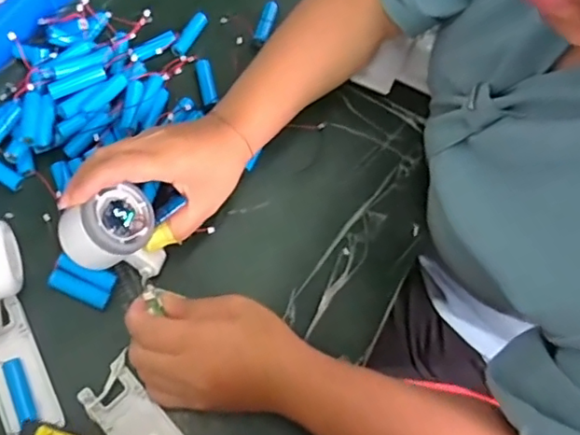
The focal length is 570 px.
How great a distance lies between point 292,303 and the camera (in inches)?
18.23

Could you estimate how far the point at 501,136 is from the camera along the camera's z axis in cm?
41.4

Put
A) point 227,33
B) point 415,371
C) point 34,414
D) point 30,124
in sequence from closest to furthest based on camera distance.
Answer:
point 34,414, point 30,124, point 227,33, point 415,371

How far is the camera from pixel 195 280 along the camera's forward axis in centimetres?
45.3

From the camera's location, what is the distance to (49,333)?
424 mm

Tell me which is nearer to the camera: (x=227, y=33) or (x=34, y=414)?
(x=34, y=414)

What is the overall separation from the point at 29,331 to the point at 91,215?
11.0cm

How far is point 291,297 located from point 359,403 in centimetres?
10.1

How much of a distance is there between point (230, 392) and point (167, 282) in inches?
4.41

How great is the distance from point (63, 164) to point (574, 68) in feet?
1.26

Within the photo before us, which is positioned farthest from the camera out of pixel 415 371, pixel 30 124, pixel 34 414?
pixel 415 371

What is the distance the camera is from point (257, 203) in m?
0.49

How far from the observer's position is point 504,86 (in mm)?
420

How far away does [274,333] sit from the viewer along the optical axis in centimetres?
39.2

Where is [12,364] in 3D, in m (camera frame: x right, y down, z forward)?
(-0.202, 0.106, 0.399)

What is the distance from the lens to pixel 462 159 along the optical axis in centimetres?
44.3

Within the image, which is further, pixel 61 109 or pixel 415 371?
pixel 415 371

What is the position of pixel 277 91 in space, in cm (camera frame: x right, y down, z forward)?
(-1.2, -10.8, 47.8)

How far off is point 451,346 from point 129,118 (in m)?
0.44

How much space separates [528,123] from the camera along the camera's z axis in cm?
39.9

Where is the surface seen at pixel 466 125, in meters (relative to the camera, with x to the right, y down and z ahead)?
(0.132, -0.071, 0.448)

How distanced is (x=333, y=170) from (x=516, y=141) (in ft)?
0.53

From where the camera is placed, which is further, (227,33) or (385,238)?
(227,33)
